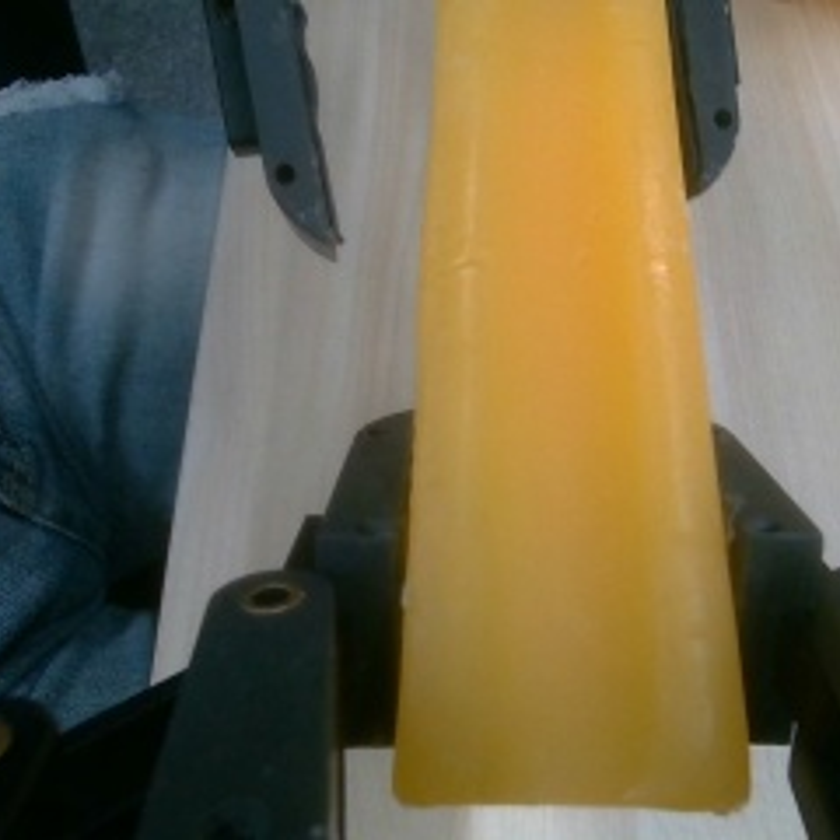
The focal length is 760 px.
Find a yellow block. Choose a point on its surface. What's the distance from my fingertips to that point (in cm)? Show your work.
Where the fingertips would meet: pixel (527, 464), depth ~ 11.2 cm
Yellow block: pixel (568, 638), depth ~ 6.7 cm
Forward = object depth - fingertip depth = 6.7 - 11.2 = -4.5 cm
Right of the fingertips ~ 0.0 cm
Down from the fingertips ~ 1.3 cm
Straight-line distance = sqrt(forward**2 + right**2 + down**2) = sqrt((-4.5)**2 + 0.0**2 + 1.3**2) = 4.7 cm
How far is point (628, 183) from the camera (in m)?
0.081
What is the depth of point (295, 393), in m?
0.200
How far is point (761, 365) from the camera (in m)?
0.213
